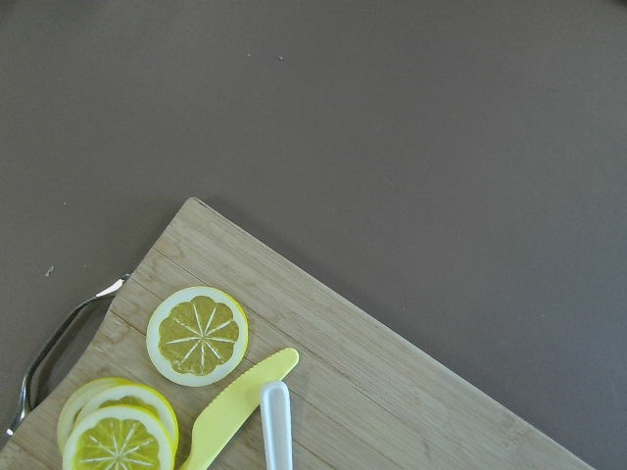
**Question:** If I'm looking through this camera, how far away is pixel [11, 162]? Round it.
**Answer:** 0.30 m

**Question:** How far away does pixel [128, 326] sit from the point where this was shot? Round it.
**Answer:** 0.27 m

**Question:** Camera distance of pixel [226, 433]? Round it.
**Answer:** 0.26 m

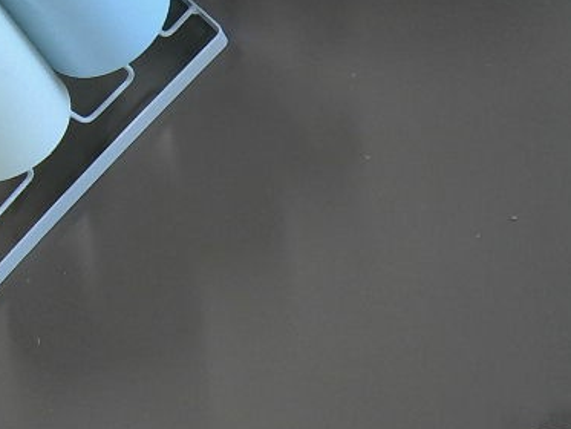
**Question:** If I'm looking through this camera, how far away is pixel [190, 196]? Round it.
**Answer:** 0.43 m

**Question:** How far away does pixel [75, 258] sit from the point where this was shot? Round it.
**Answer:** 0.44 m

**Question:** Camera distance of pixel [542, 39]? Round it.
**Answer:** 0.42 m

